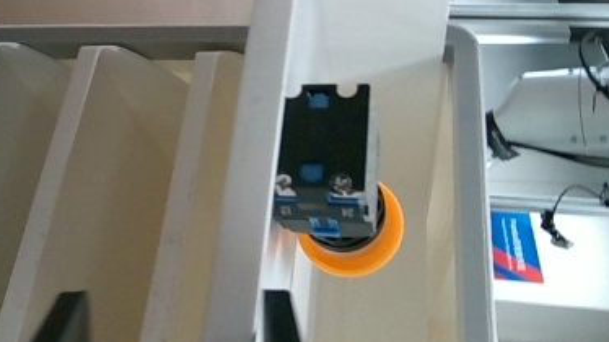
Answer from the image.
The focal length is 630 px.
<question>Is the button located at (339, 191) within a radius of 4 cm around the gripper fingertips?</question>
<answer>No.</answer>
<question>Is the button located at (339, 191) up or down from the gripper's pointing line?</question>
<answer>Up.</answer>
